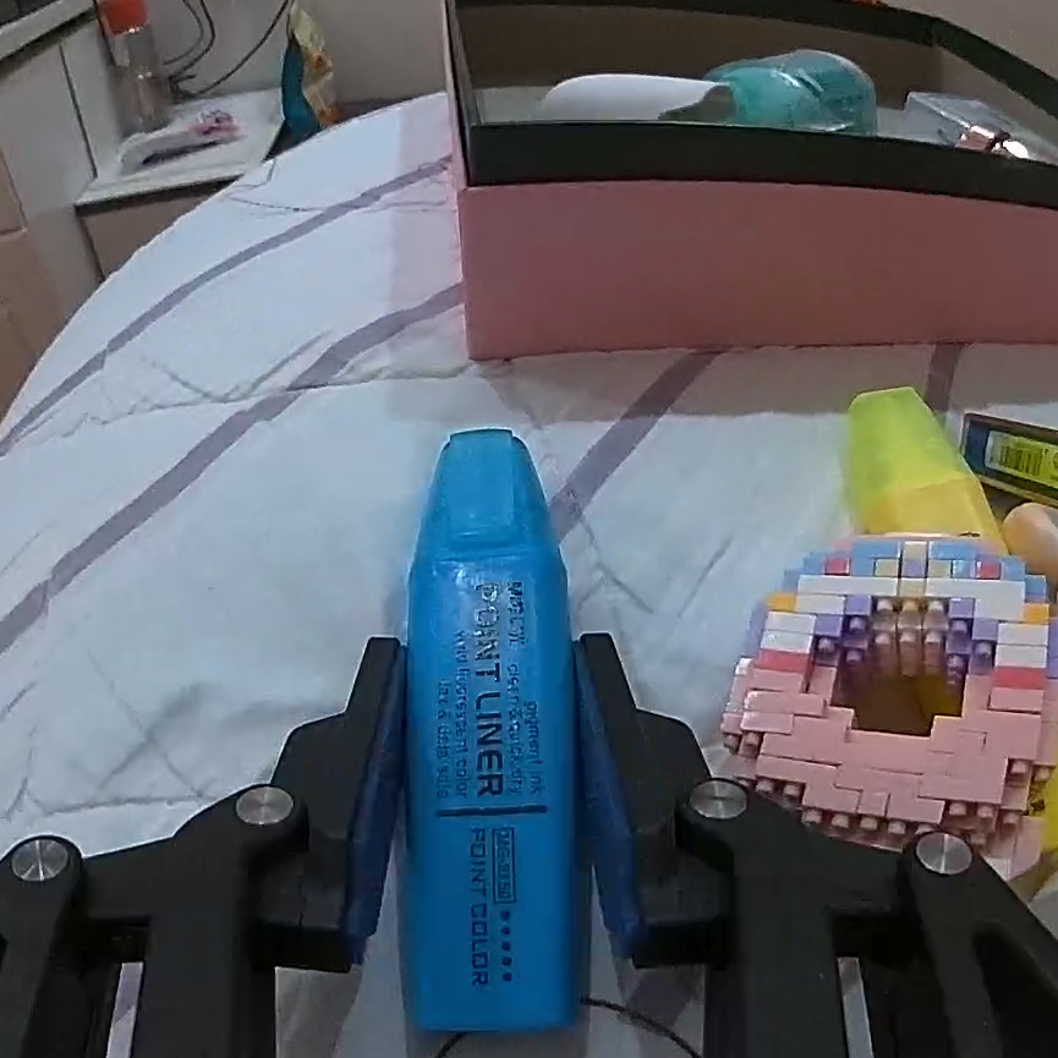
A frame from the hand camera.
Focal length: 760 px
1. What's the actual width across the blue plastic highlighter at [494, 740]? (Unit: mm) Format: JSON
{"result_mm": 24}
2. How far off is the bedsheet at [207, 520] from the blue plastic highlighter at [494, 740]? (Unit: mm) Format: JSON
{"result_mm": 75}
